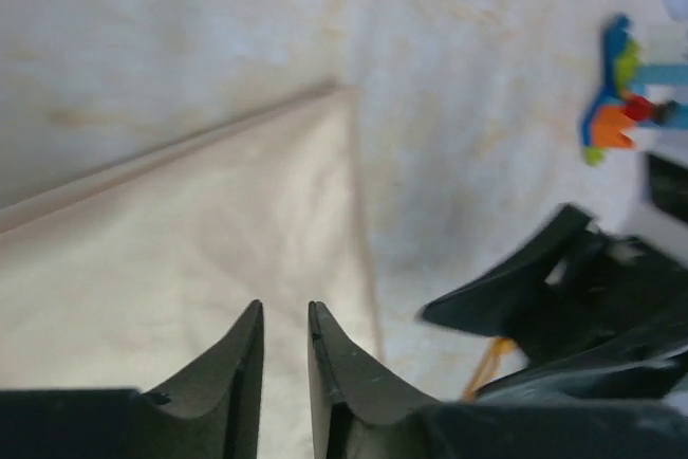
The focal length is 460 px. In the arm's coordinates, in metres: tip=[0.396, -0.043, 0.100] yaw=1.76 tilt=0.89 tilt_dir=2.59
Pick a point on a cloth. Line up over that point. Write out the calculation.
Cloth: pixel (78, 291)
Going straight down, the gripper lands at: (170, 259)
Offset right in the image ≈ -0.041 m
Offset up in the image ≈ -0.007 m
Image right, in the arm's axes = (cos(yaw), sin(yaw)) = (cos(1.76), sin(1.76)) = (-0.188, 0.982)
Image up, in the arm's axes = (-sin(yaw), cos(yaw)) = (-0.982, -0.188)
Move = offset right × image right + offset up × image up = -0.041 × (-0.188, 0.982) + (-0.007) × (-0.982, -0.188) = (0.015, -0.039) m
New position = tip + move = (0.396, -0.043) + (0.015, -0.039) = (0.411, -0.082) m
Distance to move = √(0.015² + (-0.039)²) = 0.042 m
Lined up before moving (within 0.02 m)? 0.042 ≥ 0.02, so no
